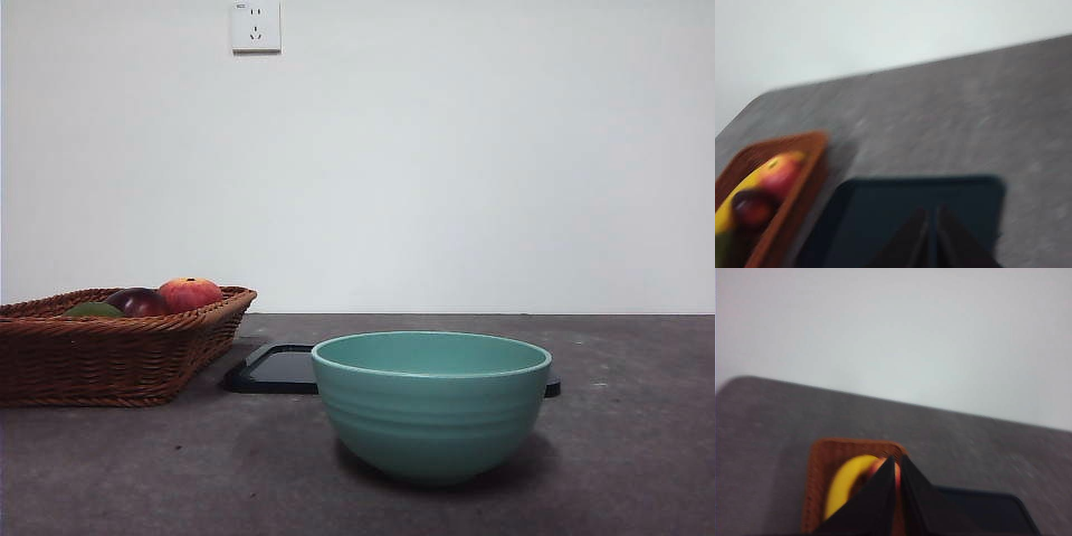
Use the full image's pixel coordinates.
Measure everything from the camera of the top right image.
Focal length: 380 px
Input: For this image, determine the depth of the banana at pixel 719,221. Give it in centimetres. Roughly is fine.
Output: It's about 60 centimetres away.
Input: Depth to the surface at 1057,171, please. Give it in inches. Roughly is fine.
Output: Around 18 inches.
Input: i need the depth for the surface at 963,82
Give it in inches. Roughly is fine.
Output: About 28 inches.
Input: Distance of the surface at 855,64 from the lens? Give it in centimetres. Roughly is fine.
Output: 91 centimetres from the camera.
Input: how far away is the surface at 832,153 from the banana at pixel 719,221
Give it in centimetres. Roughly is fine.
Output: Somewhere around 20 centimetres.
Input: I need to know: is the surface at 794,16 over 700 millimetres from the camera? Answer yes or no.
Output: yes
